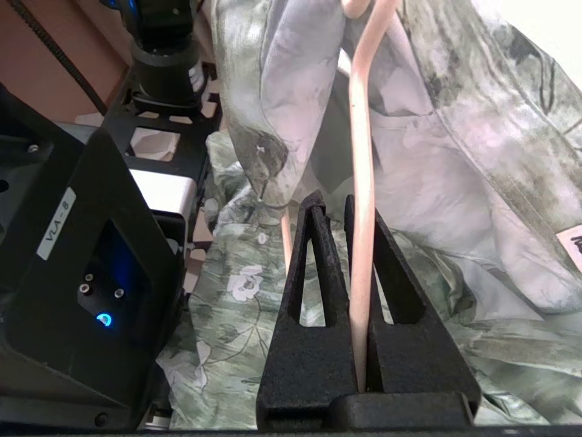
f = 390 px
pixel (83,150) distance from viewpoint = 0.22 m
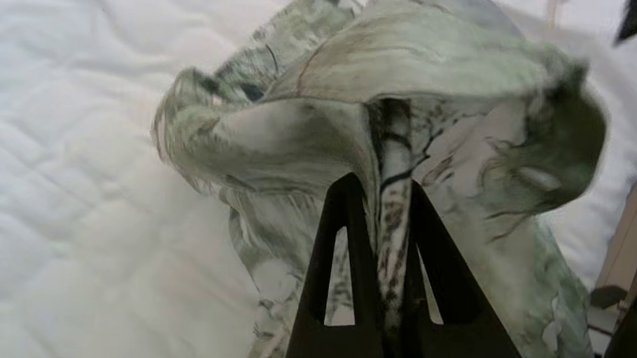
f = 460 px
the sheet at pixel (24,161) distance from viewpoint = 0.41 m
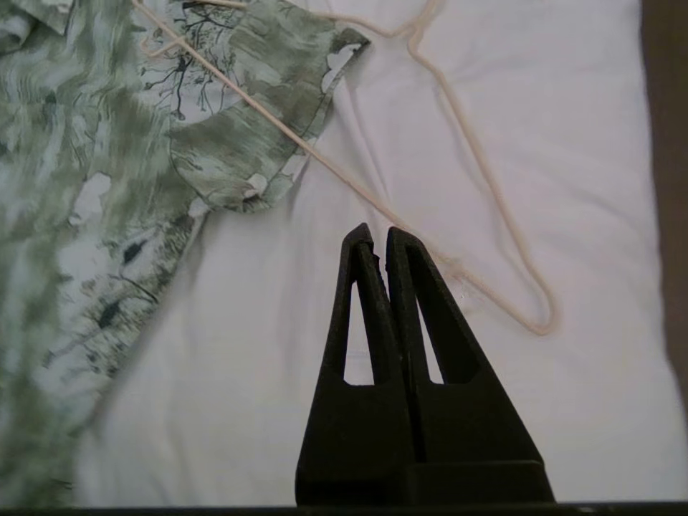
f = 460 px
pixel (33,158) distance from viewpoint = 0.36 m
